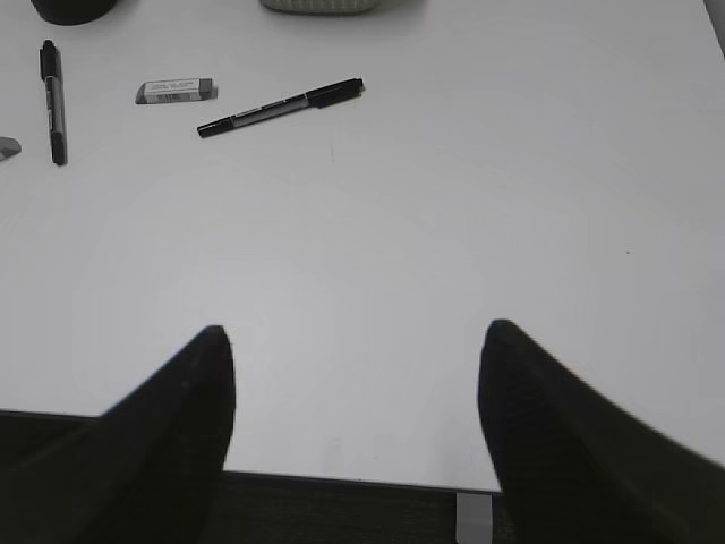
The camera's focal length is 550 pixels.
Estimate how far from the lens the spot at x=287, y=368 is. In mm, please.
approximately 345 millimeters
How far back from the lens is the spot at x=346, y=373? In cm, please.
approximately 34 centimeters
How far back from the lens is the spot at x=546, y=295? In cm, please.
approximately 37 centimeters
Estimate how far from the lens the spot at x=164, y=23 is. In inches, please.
approximately 20 inches
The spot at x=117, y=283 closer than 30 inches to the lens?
yep
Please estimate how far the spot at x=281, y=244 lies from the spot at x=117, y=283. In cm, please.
approximately 11 centimeters
